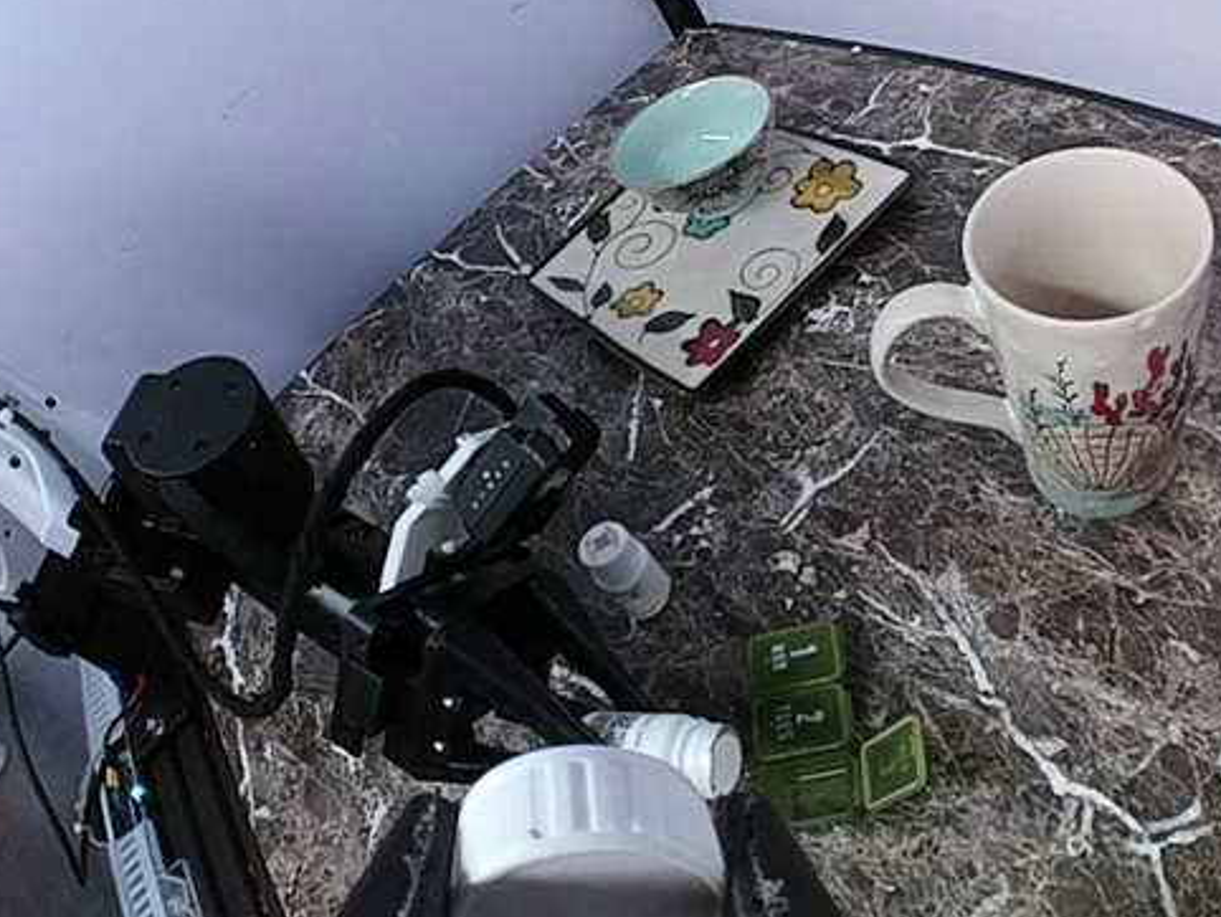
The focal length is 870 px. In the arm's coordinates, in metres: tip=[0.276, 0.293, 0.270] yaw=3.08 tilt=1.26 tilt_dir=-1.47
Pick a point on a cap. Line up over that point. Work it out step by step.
Cap: at (588, 890)
Spot straight below the gripper: (587, 833)
Gap right in the image ≈ 0.008 m
Gap up in the image ≈ -0.011 m
Image right, in the arm's axes = (cos(yaw), sin(yaw)) = (cos(3.08), sin(3.08)) = (-0.998, 0.062)
Image up, in the arm's axes = (-sin(yaw), cos(yaw)) = (-0.062, -0.998)
Move = gap right · image right + gap up · image up = 0.008 · (-0.998, 0.062) + (-0.011) · (-0.062, -0.998) = (-0.007, 0.011) m
New position = tip + move = (0.276, 0.293) + (-0.007, 0.011) = (0.269, 0.304) m
Distance to move = √((-0.007)² + 0.011²) = 0.013 m
Lined up before moving (within 0.02 m)? 0.013 < 0.02, so yes
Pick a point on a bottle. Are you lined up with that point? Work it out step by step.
Bottle: at (705, 751)
Spot straight below the gripper: (587, 833)
Gap right in the image ≈ -0.043 m, ignoring height (the point only appears right of the landing spot because of the viewpoint)
Gap up in the image ≈ 0.075 m
Image right, in the arm's axes = (cos(yaw), sin(yaw)) = (cos(3.08), sin(3.08)) = (-0.998, 0.062)
Image up, in the arm's axes = (-sin(yaw), cos(yaw)) = (-0.062, -0.998)
Move = gap right · image right + gap up · image up = -0.043 · (-0.998, 0.062) + 0.075 · (-0.062, -0.998) = (0.038, -0.078) m
New position = tip + move = (0.276, 0.293) + (0.038, -0.078) = (0.314, 0.215) m
Distance to move = √(0.038² + (-0.078)²) = 0.087 m
Lined up (within 0.02 m)? 0.087 ≥ 0.02, so no
